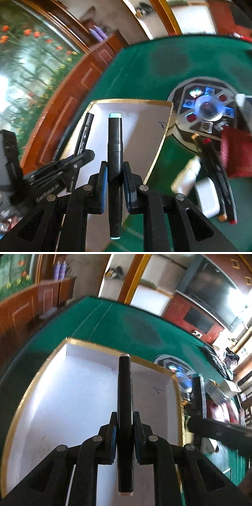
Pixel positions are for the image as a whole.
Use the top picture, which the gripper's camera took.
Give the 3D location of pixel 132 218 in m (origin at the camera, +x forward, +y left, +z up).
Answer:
(0.157, -0.016, -0.155)

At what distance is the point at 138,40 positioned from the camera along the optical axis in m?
1.316

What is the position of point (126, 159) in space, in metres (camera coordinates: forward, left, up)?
(0.222, -0.002, -0.065)

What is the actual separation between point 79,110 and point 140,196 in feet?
1.316

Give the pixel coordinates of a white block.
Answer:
(208, 197)

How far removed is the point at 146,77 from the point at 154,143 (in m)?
0.212

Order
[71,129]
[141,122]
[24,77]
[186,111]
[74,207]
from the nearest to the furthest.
[74,207], [186,111], [141,122], [71,129], [24,77]

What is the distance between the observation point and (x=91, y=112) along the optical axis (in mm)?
338

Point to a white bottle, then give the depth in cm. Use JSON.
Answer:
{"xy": [186, 176], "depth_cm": 14.2}

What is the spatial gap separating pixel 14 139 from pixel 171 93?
314mm

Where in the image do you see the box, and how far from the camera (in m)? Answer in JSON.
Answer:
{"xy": [134, 102], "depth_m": 0.251}

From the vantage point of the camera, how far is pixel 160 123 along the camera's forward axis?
0.718 feet

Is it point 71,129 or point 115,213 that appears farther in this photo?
point 71,129

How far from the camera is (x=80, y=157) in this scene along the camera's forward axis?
0.160 metres

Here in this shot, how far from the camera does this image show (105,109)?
33.3 centimetres

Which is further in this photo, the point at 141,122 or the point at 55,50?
the point at 55,50

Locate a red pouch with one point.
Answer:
(245, 153)

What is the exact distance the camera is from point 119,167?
106 mm

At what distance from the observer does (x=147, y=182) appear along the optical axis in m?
0.182

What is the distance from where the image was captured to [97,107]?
13.58 inches

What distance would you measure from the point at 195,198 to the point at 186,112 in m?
0.154
